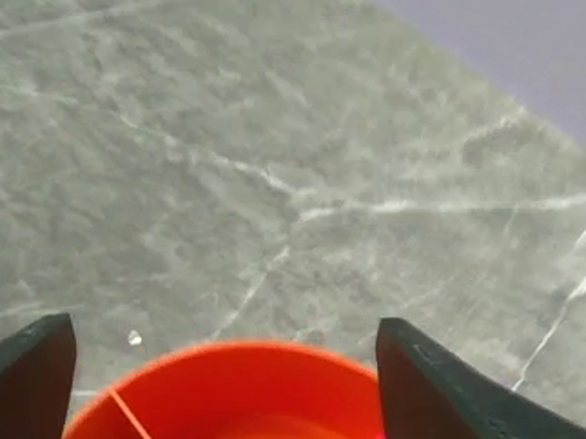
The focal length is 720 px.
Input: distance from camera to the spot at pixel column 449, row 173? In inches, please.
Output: 16.3
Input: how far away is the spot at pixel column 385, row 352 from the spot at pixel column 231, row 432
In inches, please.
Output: 5.4
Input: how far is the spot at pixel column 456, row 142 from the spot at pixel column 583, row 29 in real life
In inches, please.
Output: 3.5
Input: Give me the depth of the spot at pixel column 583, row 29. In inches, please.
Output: 15.7
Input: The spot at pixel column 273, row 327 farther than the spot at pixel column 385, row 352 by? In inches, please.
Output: 8.3
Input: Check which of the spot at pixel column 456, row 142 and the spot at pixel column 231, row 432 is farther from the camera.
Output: spot at pixel column 456, row 142
